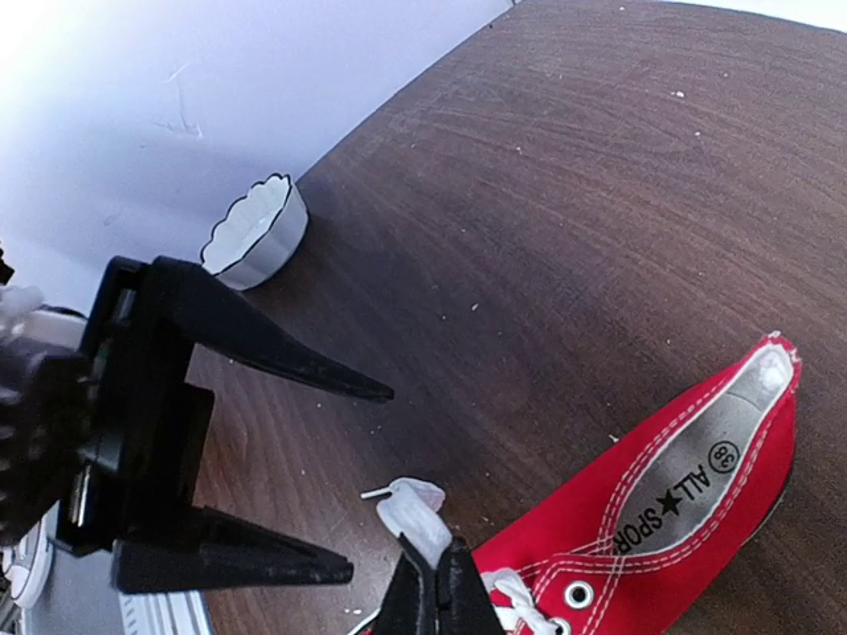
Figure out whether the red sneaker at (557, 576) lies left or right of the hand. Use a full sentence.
Relative to the end effector, the red sneaker at (557, 576) falls on the right.
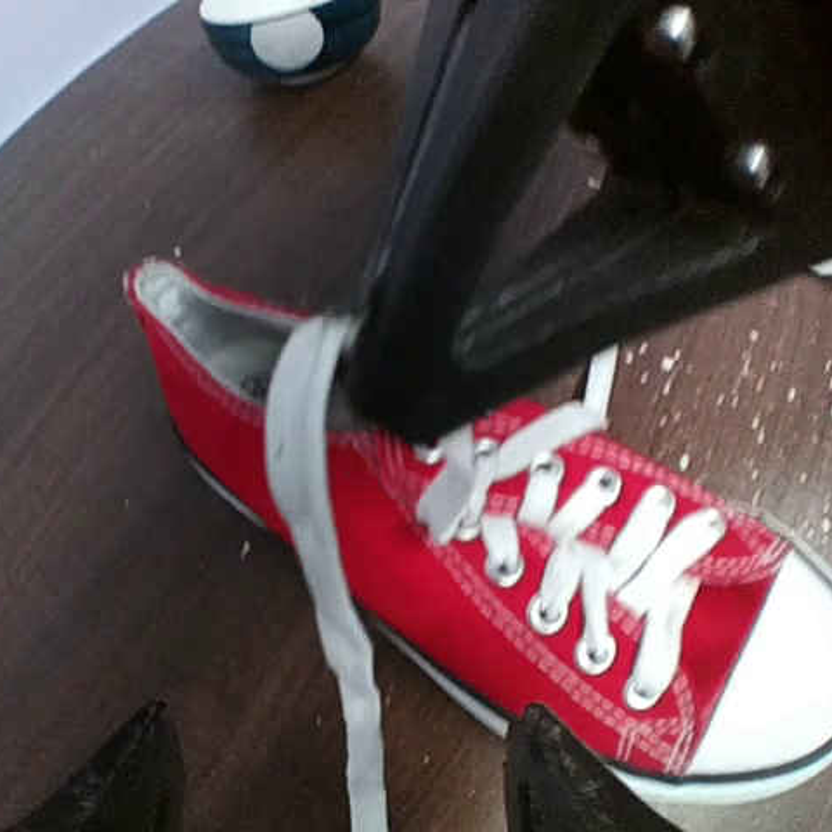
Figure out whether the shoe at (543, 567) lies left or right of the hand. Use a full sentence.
Relative to the end effector, the shoe at (543, 567) falls on the right.
